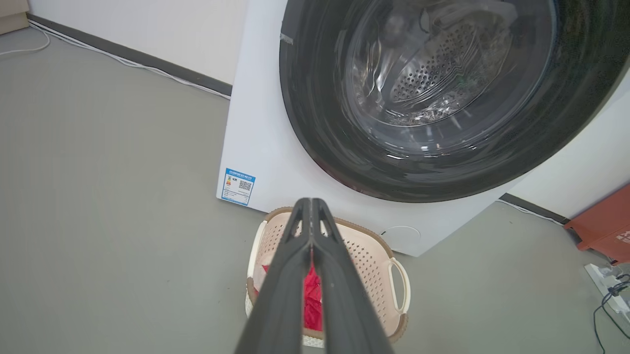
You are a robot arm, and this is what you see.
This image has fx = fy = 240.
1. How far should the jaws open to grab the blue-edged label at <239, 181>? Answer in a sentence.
Width-wise, the blue-edged label at <239, 181> comes in at 66mm.
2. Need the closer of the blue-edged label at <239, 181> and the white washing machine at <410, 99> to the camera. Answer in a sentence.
Between the blue-edged label at <239, 181> and the white washing machine at <410, 99>, the one that comes first in depth is the white washing machine.
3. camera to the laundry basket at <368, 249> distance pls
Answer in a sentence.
The distance from the camera to the laundry basket at <368, 249> is 559mm.
